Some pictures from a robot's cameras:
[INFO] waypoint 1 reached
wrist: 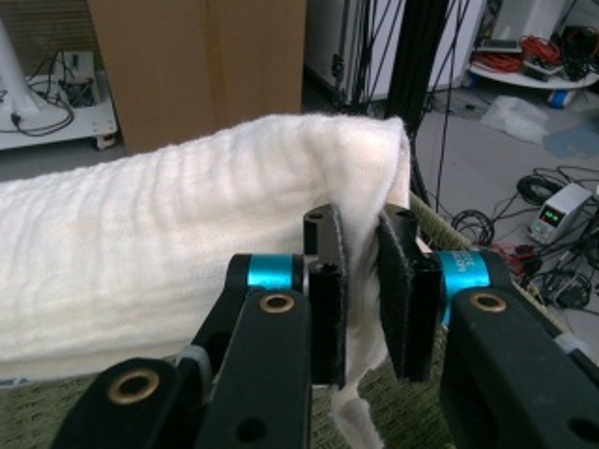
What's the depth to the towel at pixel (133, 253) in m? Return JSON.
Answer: {"answer_m": 0.14}
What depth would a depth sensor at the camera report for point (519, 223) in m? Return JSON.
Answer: {"answer_m": 1.50}
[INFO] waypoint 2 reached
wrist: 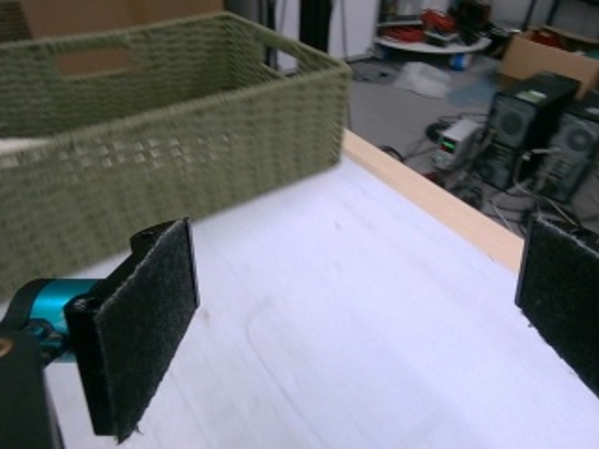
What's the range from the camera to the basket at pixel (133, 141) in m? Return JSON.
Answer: {"answer_m": 0.32}
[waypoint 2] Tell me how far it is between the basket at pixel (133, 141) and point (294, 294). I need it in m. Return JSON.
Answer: {"answer_m": 0.18}
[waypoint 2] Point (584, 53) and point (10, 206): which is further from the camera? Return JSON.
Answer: {"answer": "point (584, 53)"}
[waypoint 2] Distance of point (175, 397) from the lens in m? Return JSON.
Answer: {"answer_m": 0.27}
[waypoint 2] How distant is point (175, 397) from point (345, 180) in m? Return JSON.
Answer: {"answer_m": 0.29}
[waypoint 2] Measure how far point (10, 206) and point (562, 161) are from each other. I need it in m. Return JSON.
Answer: {"answer_m": 1.65}
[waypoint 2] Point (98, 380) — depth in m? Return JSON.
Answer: {"answer_m": 0.06}
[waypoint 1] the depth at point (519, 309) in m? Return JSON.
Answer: {"answer_m": 0.06}
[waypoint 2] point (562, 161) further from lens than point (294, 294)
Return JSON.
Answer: {"answer": true}
